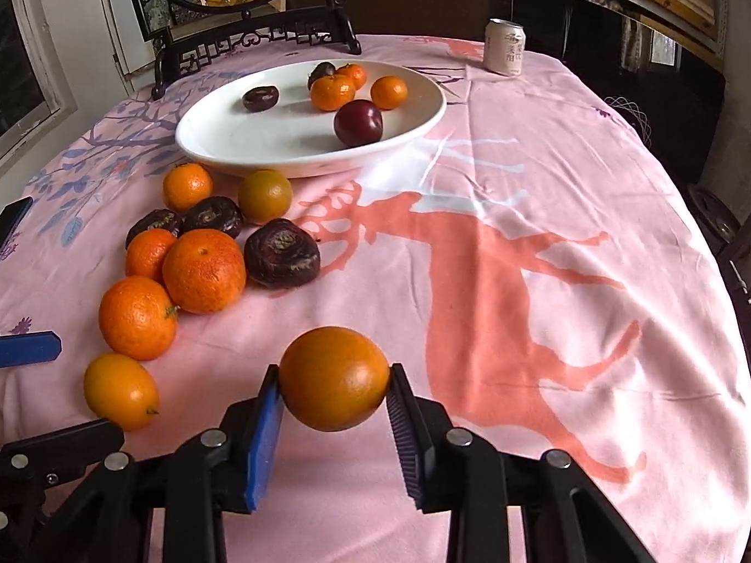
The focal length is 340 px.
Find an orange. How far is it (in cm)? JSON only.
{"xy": [335, 375], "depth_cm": 10.2}
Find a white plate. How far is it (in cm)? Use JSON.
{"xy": [292, 138], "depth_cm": 28.4}
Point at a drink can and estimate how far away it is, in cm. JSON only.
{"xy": [506, 39], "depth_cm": 35.6}
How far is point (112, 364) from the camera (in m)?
0.13
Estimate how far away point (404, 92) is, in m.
0.29
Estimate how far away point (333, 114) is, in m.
0.31
